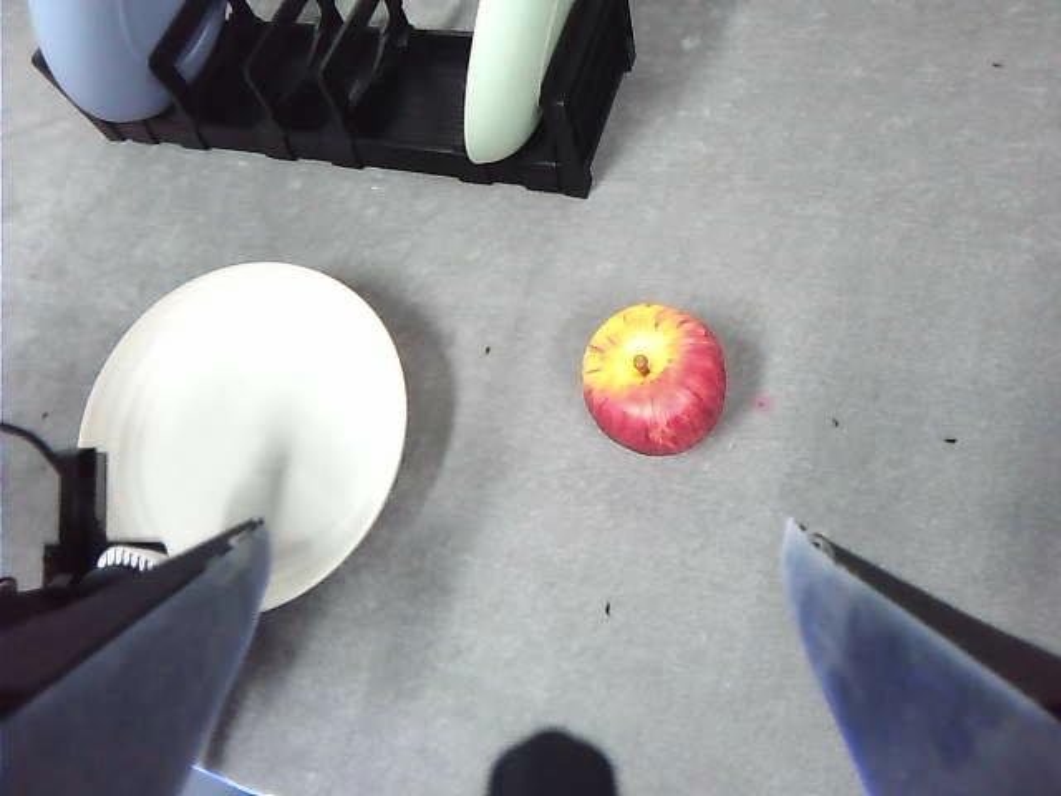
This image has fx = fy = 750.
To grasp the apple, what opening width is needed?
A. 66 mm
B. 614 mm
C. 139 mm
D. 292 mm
A. 66 mm
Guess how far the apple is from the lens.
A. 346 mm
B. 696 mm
A. 346 mm
